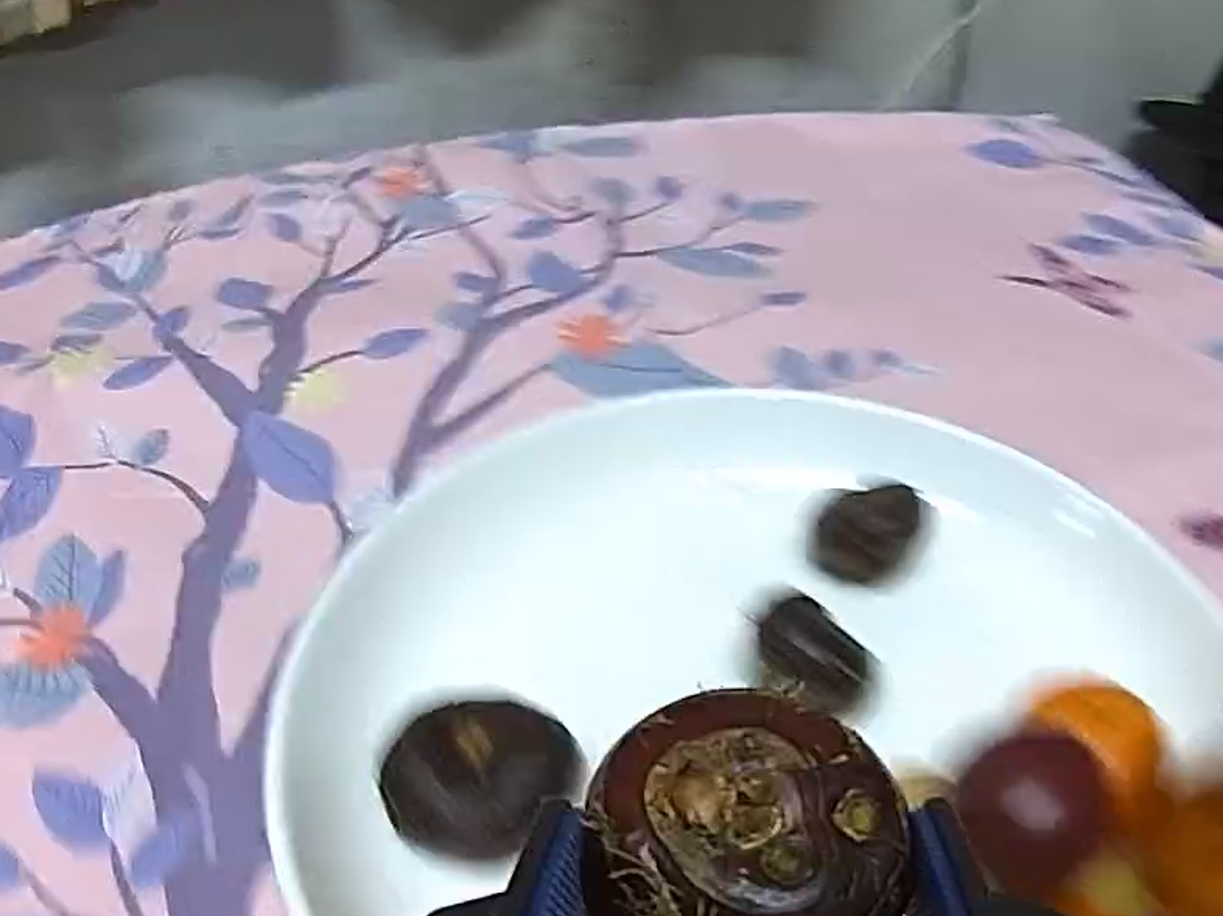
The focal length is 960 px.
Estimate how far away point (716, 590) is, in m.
0.277
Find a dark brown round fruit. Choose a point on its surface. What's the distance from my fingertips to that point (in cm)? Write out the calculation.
Where the fingertips would meet: pixel (741, 841), depth: about 13.1 cm
Dark brown round fruit: pixel (752, 842), depth: about 10.4 cm
Forward = object depth - fingertip depth = 10.4 - 13.1 = -2.7 cm
Right of the fingertips: about 0.1 cm
Down from the fingertips: about -0.7 cm
Total distance = sqrt(forward^2 + right^2 + down^2) = sqrt((-2.7)^2 + 0.1^2 + (-0.7)^2) = 2.8 cm
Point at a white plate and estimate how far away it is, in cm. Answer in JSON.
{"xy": [587, 568], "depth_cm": 27.2}
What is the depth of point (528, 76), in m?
0.875
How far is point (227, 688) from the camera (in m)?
0.233
